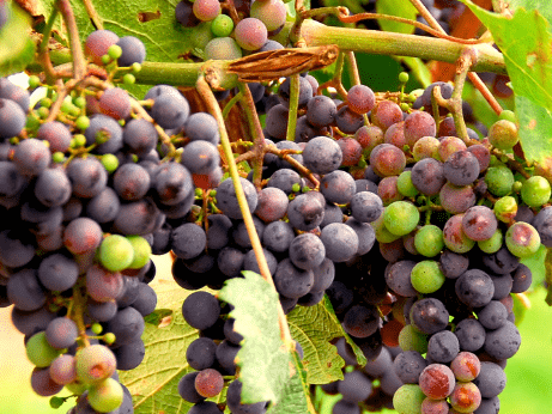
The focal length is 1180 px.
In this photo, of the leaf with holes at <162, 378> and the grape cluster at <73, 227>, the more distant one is the leaf with holes.
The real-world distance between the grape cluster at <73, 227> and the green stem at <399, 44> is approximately 13.6 centimeters.
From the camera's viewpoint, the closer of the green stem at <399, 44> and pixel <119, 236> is pixel <119, 236>.
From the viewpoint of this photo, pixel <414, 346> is 41.9 centimeters away.
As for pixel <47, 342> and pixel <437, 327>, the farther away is pixel <437, 327>.
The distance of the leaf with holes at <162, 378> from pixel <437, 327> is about 10.4 centimeters.
